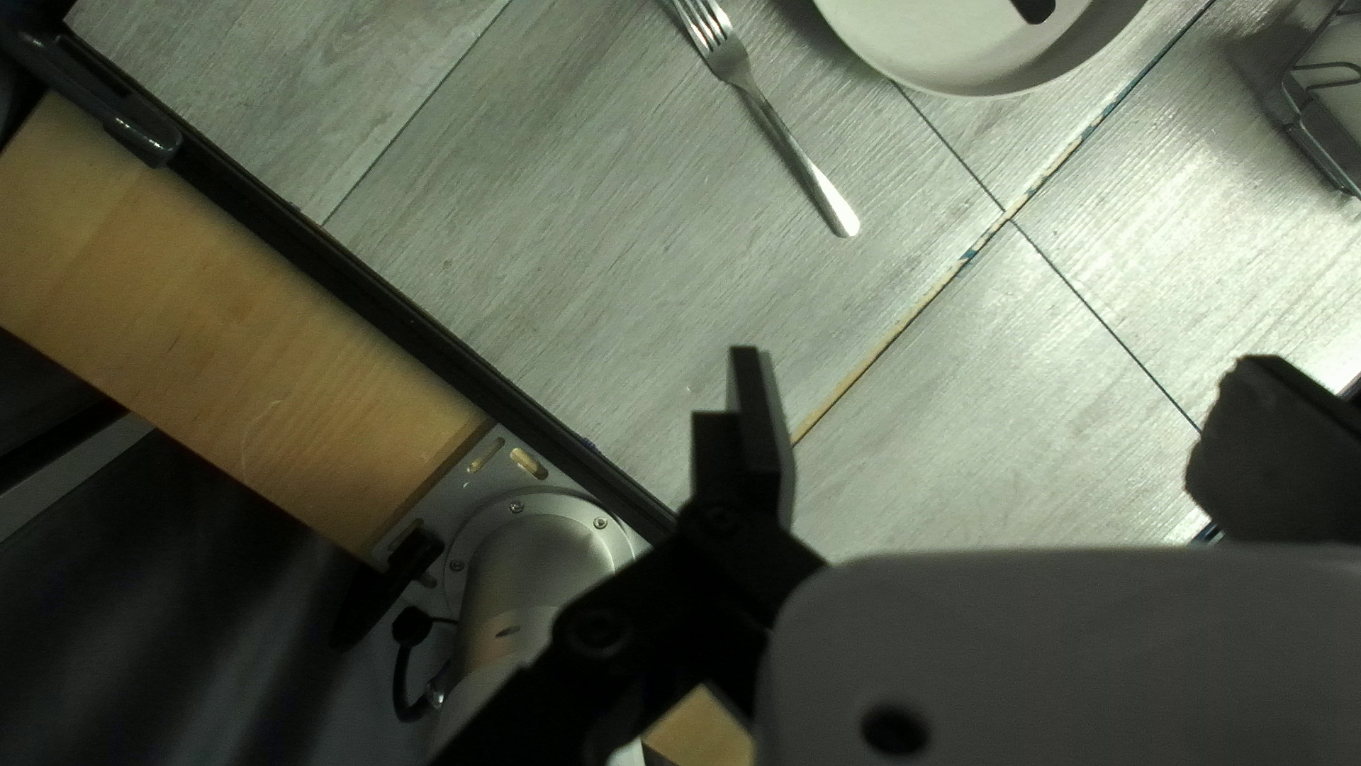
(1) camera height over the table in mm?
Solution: It's 471mm up.
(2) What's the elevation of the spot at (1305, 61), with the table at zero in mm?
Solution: Its height is 19mm.
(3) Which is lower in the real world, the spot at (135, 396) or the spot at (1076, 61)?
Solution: It's the spot at (135, 396).
